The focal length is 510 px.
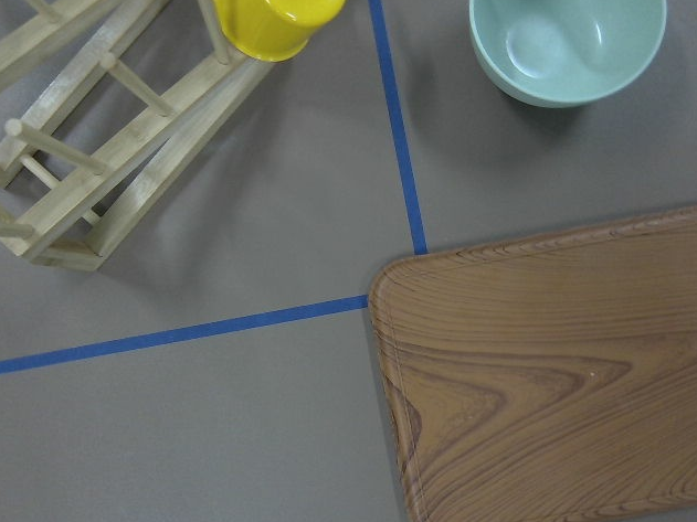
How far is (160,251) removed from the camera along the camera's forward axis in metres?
0.400

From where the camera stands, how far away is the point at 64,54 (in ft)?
1.343

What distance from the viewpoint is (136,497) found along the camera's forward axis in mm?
387

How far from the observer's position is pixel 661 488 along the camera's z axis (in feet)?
1.188

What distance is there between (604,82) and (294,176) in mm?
238

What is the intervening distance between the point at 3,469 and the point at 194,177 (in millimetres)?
268

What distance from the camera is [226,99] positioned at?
0.388 metres

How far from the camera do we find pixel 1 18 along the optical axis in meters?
0.416

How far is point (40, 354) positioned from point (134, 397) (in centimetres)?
8.2

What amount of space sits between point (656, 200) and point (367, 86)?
9.36 inches

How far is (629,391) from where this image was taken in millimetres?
367

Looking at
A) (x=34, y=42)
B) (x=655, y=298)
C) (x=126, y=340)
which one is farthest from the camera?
(x=126, y=340)

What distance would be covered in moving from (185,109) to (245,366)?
19.0 centimetres

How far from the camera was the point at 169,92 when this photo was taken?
1.127 feet

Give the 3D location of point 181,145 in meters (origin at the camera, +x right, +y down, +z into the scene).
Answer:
(-0.126, -0.087, 0.388)

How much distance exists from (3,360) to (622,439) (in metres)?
0.467

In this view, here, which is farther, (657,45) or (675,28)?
(675,28)

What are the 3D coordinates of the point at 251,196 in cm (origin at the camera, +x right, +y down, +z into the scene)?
(-7.6, -5.0, 40.0)

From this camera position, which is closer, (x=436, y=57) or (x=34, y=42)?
(x=34, y=42)

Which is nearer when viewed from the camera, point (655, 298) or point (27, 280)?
point (655, 298)

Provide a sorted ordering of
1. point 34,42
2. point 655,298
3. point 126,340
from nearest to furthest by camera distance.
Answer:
point 34,42 → point 655,298 → point 126,340

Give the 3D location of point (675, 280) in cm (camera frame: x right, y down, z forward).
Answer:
(23.8, 1.4, 37.2)

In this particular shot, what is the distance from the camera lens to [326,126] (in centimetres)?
40.3
